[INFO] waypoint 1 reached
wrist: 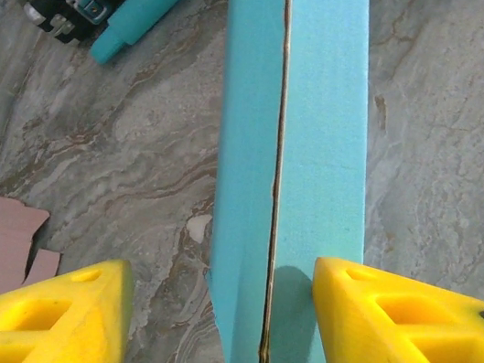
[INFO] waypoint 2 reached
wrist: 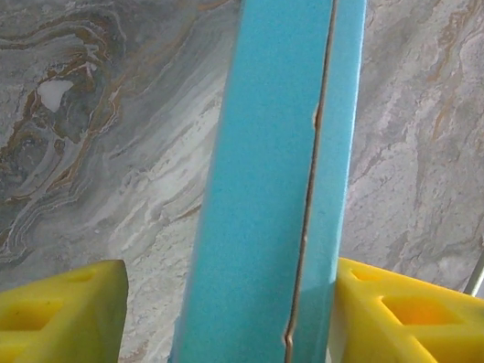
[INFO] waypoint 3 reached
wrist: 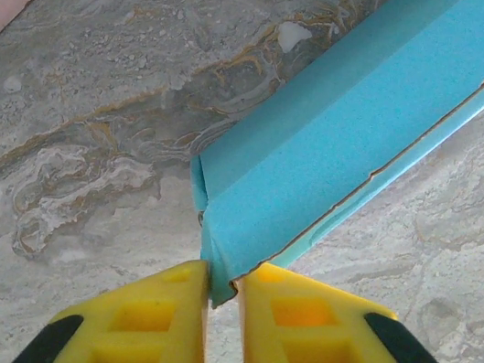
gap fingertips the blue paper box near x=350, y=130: 2 inches
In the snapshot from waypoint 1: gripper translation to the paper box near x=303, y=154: right by 1 inch, up by 1 inch, forward by 1 inch
